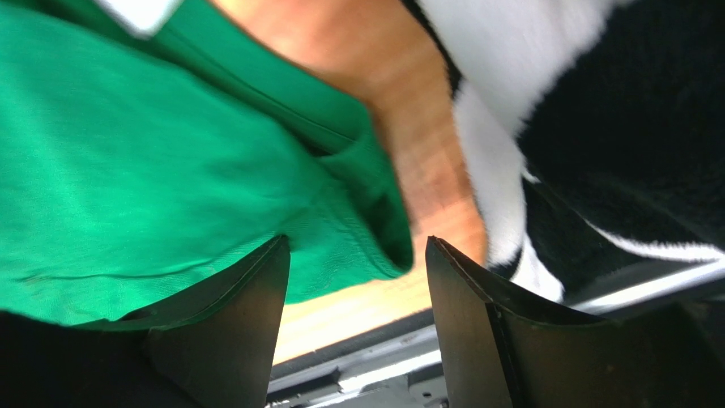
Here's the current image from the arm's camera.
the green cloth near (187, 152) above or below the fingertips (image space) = Above
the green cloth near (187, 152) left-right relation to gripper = Left
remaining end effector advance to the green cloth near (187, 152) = 0.038 m
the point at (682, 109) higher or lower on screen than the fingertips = Higher
